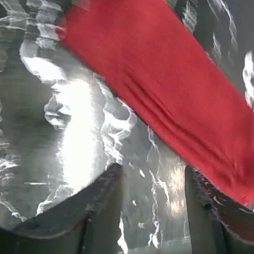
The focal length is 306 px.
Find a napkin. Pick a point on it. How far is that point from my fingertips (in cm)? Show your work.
Where the fingertips would meet: at (155, 171), depth: about 14.9 cm
Napkin: at (166, 90), depth: about 27.4 cm
Forward = object depth - fingertip depth = 27.4 - 14.9 = 12.5 cm
Right of the fingertips: about 0.8 cm
Down from the fingertips: about -5.7 cm
Total distance = sqrt(forward^2 + right^2 + down^2) = sqrt(12.5^2 + 0.8^2 + (-5.7)^2) = 13.8 cm
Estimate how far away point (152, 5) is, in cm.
24.8
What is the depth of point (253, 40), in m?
0.330
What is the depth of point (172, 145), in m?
0.296
